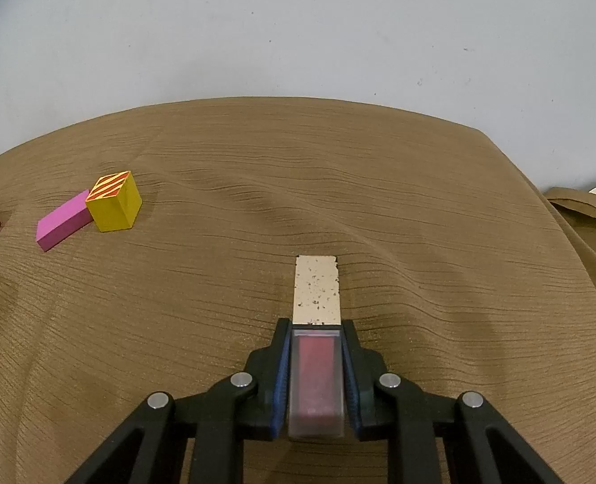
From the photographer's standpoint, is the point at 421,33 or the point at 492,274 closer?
the point at 492,274

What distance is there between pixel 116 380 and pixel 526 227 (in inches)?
12.32

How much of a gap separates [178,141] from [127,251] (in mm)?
154

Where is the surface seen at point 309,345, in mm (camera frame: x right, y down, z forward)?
(4, 39, 98)

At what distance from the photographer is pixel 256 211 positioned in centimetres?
18.0

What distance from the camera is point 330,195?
193 millimetres

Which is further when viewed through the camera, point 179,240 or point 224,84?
point 224,84

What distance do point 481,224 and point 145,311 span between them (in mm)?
236

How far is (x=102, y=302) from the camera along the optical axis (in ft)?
0.410

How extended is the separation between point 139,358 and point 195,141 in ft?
0.720

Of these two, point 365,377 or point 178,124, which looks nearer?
point 365,377

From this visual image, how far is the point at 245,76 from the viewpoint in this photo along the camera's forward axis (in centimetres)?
36.4

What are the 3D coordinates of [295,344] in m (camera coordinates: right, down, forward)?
(-0.001, 0.039, 0.099)

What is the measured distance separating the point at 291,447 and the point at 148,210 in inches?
6.95

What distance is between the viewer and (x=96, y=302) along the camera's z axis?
0.124m

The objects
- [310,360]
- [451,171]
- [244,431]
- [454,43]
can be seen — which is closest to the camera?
[244,431]

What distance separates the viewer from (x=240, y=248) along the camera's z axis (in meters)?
0.157

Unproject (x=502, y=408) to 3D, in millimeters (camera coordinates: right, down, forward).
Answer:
(100, 82, 88)

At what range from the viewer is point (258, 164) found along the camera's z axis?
0.727 ft

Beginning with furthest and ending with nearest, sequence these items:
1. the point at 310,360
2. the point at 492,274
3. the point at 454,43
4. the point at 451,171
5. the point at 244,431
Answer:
1. the point at 454,43
2. the point at 451,171
3. the point at 492,274
4. the point at 310,360
5. the point at 244,431

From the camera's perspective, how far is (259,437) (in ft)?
0.196

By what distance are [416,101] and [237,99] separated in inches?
10.84

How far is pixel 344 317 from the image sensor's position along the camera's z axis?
0.126 m
